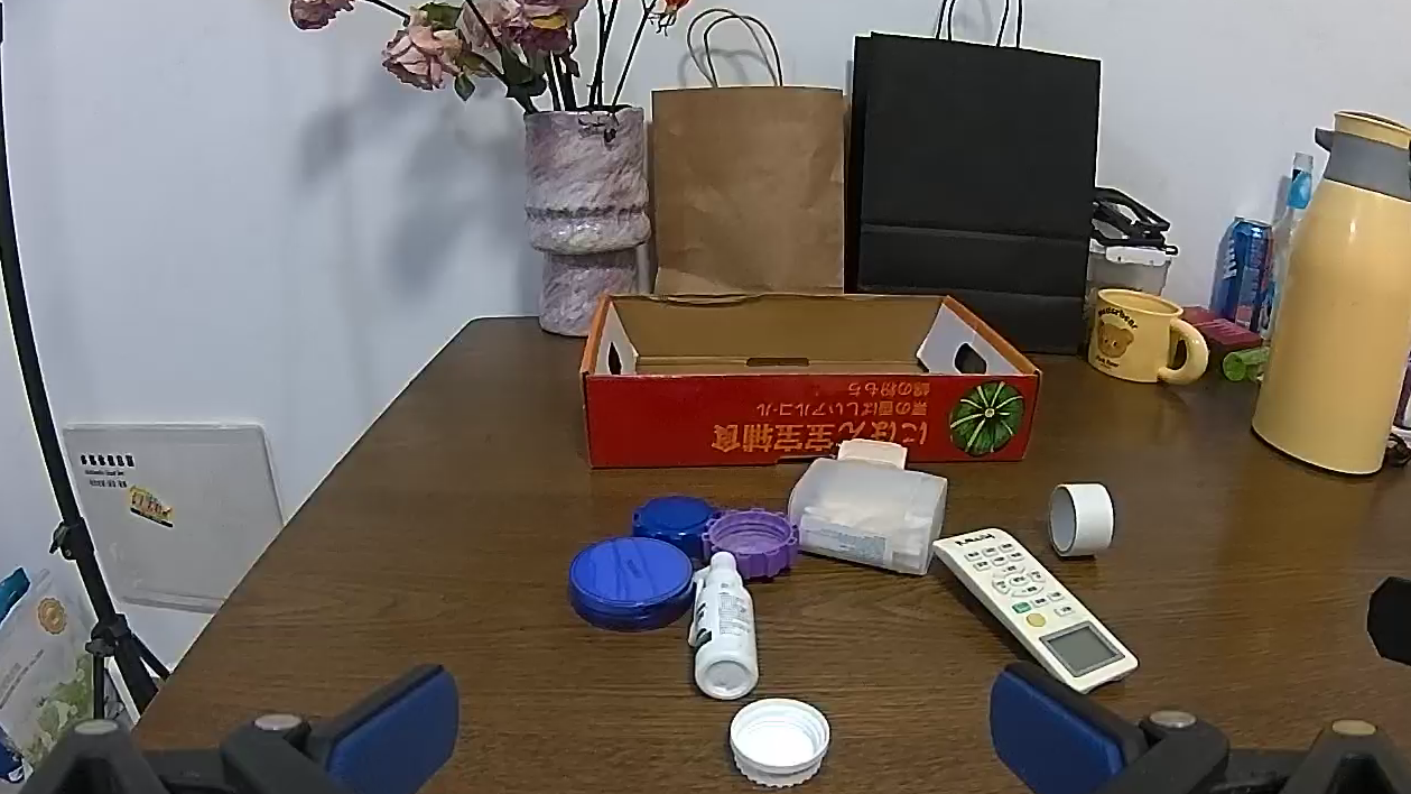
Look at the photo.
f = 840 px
### Find the true width of the small dark blue lid at column 621, row 579.
63 millimeters

### Which is the more faraway one, the small dark blue lid at column 621, row 579 or the red cardboard box?
The red cardboard box

### What depth does the camera see the slim white bottle at column 721, row 629 at?
376 millimeters

### Taking depth into account, what's the distance between the red cardboard box at column 771, row 377 and the slim white bottle at column 721, row 629?
228 millimeters

